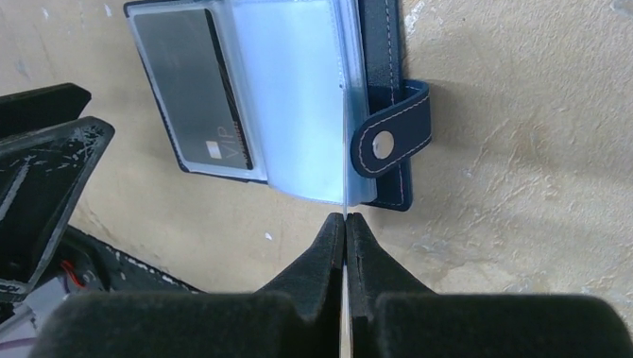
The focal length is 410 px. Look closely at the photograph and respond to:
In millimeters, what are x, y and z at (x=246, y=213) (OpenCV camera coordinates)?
(-45, 23, 271)

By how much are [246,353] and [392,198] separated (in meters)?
0.163

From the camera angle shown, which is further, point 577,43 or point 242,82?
point 242,82

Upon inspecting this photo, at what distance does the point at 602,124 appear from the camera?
13.0cm

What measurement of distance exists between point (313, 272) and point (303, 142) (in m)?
0.111

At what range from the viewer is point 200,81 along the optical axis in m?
0.217

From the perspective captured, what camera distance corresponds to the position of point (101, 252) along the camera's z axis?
44.6 cm

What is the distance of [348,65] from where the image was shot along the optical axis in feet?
0.536

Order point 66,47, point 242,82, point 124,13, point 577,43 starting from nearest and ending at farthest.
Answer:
point 577,43 < point 242,82 < point 124,13 < point 66,47

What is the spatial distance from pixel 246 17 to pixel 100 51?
5.59 inches

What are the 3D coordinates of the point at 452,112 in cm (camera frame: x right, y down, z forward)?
(5.4, -2.6, 15.8)

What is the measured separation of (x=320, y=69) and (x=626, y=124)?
11.3 cm

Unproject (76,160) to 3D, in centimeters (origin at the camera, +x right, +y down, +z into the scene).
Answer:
(-11.0, -0.9, 19.7)

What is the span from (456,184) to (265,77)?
98 millimetres

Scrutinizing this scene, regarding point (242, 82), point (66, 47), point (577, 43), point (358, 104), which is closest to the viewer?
point (577, 43)

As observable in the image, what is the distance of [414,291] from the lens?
7.8 centimetres

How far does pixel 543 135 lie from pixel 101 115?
295 millimetres

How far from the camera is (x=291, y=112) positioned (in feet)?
0.624

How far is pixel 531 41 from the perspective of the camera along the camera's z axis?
13.0 cm

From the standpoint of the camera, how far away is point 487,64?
142 millimetres

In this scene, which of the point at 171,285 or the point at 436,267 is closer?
the point at 436,267

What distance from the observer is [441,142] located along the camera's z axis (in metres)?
0.167

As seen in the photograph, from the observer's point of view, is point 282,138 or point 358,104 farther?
point 282,138
